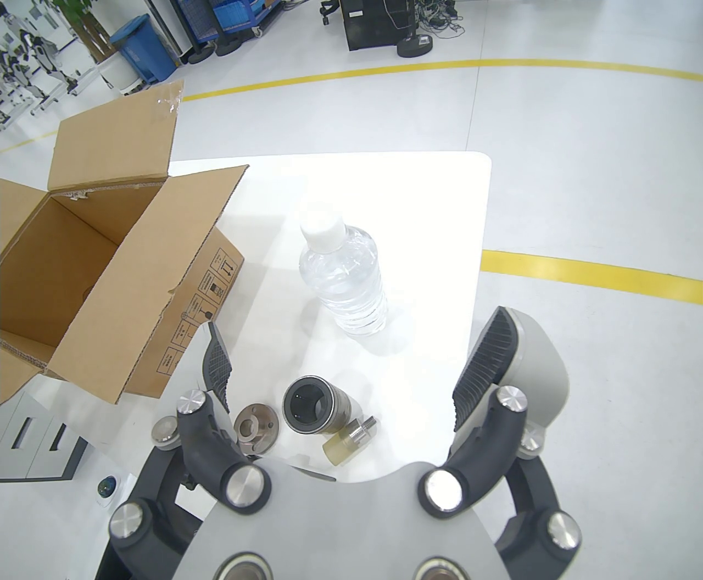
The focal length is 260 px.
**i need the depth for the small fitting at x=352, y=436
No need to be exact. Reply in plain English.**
0.26m or so.

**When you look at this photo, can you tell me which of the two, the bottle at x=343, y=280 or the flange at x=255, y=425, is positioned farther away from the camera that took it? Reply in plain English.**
The flange is the more distant one.

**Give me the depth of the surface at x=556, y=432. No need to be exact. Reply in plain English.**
0.72m or so.

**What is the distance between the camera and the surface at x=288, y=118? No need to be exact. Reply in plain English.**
1.78m or so.

